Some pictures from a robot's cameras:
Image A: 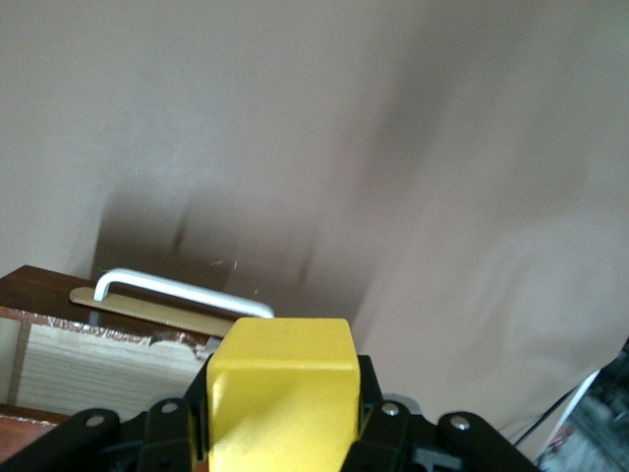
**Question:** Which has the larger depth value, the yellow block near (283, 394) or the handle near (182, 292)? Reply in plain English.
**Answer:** Ranking the yellow block near (283, 394) and the handle near (182, 292) by depth, the farther comes out as the handle.

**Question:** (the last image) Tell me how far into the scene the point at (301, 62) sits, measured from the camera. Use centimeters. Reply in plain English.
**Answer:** The point at (301, 62) lies at roughly 44.2 centimetres from the camera.

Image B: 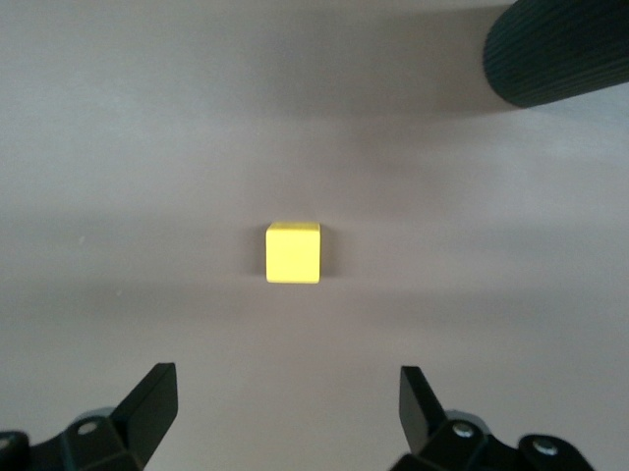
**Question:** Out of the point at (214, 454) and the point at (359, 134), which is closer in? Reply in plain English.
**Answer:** Of the point at (359, 134) and the point at (214, 454), the one nearer the lens is the point at (359, 134).

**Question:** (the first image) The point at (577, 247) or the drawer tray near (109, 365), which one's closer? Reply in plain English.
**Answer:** In the comparison between the drawer tray near (109, 365) and the point at (577, 247), the closer to the camera is the drawer tray near (109, 365).

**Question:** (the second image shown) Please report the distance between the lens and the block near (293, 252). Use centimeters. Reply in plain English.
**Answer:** Along the camera's viewing axis, the block near (293, 252) is 34.9 centimetres out.

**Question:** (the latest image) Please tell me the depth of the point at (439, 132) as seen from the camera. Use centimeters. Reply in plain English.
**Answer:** Judging by eye, the point at (439, 132) is 37.3 centimetres from the camera.

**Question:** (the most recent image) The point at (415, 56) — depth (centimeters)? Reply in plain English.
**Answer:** The camera depth at the point at (415, 56) is 35.9 centimetres.

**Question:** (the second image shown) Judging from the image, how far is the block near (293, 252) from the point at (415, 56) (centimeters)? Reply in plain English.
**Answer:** The straight-line distance between the block near (293, 252) and the point at (415, 56) is 21.9 centimetres.

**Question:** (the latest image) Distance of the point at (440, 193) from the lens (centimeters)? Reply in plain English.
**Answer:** The camera's distance to the point at (440, 193) comes out to 38.5 centimetres.

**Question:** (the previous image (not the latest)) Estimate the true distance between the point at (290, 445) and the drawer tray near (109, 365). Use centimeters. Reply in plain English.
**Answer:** The segment joining the point at (290, 445) and the drawer tray near (109, 365) has a length of 35.3 centimetres.

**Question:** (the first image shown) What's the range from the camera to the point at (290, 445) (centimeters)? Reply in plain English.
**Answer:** Along the camera's viewing axis, the point at (290, 445) is 13.3 centimetres out.

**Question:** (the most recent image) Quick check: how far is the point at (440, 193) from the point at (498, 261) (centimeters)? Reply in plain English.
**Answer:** Taking depth into account, the point at (440, 193) and the point at (498, 261) are 9.7 centimetres apart.

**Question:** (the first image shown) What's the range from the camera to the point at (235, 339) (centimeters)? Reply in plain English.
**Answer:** Relative to the camera, the point at (235, 339) sits at a depth of 15.2 centimetres.

